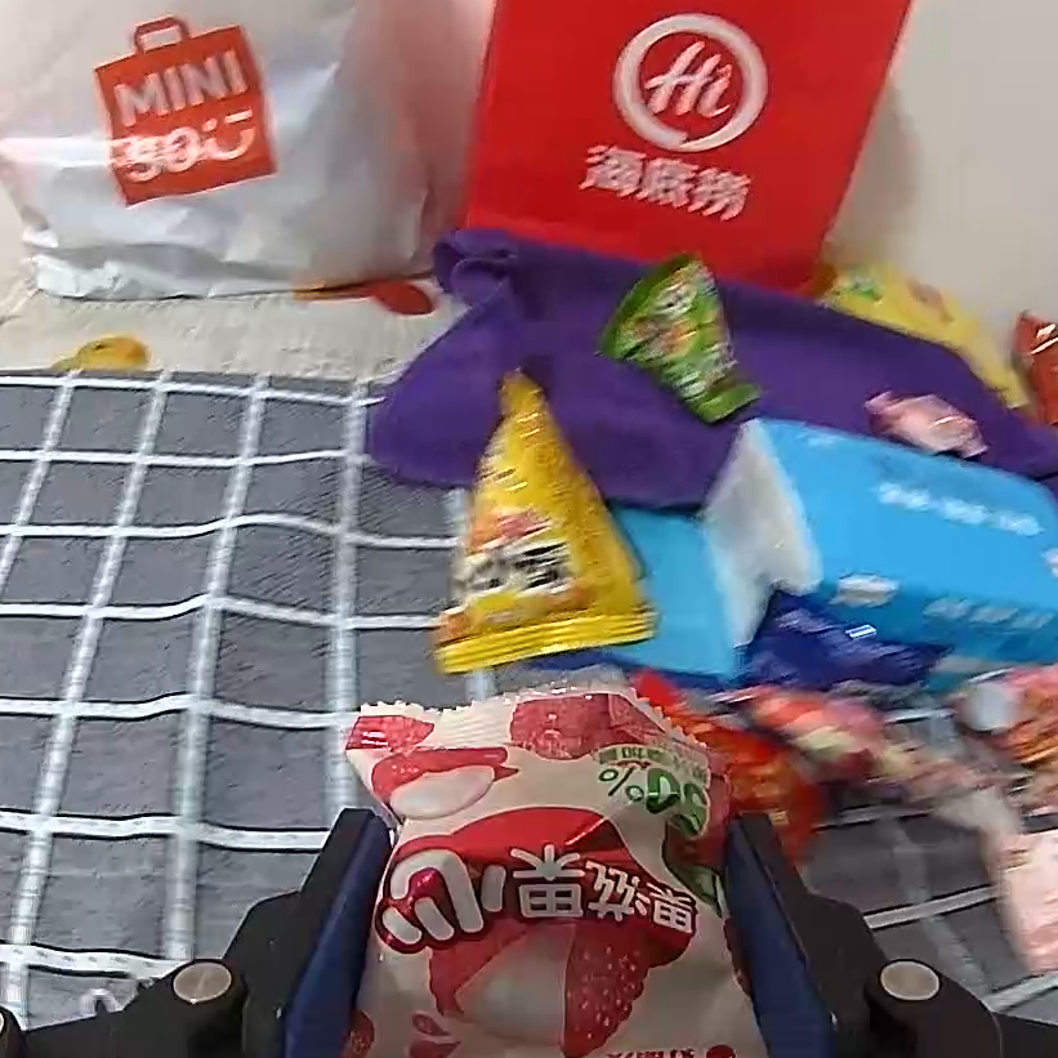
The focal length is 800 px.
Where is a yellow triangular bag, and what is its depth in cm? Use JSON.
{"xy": [532, 541], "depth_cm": 24.4}
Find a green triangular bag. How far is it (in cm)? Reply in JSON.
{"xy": [674, 336], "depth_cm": 36.5}
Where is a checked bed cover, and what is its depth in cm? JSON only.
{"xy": [27, 663], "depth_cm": 20.7}
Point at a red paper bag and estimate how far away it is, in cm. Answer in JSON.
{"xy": [684, 105], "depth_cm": 37.7}
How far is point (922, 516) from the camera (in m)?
0.26
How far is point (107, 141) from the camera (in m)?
0.31
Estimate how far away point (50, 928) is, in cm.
15.5
